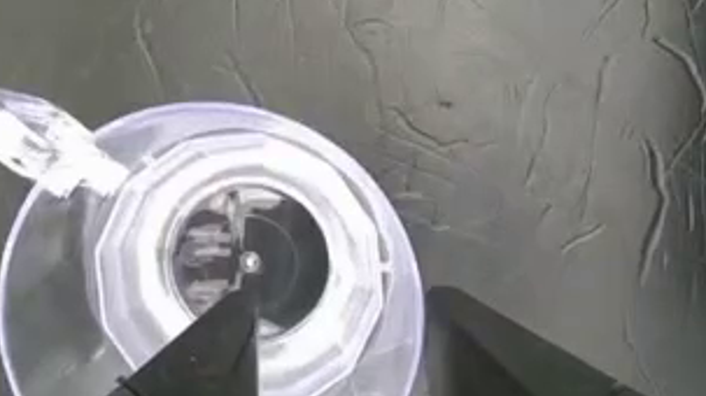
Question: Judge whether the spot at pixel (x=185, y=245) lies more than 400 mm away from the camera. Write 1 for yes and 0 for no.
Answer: 0

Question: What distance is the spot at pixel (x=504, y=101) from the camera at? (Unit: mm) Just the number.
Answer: 208

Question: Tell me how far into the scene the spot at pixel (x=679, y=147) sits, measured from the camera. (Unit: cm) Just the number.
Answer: 21.0

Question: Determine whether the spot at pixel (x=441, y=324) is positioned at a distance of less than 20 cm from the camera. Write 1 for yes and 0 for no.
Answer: 1

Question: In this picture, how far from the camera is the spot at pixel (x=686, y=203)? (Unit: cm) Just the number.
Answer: 21.0

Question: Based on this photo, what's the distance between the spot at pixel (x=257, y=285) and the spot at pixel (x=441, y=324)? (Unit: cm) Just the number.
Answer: 11.0

